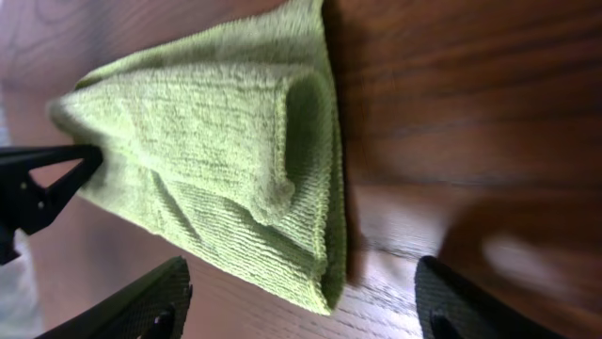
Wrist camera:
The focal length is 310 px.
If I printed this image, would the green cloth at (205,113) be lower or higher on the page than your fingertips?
higher

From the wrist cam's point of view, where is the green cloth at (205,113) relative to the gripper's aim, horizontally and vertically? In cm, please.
left by 4.4, up by 3.5

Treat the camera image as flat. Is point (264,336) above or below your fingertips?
below

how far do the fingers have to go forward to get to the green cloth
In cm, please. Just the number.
7.0

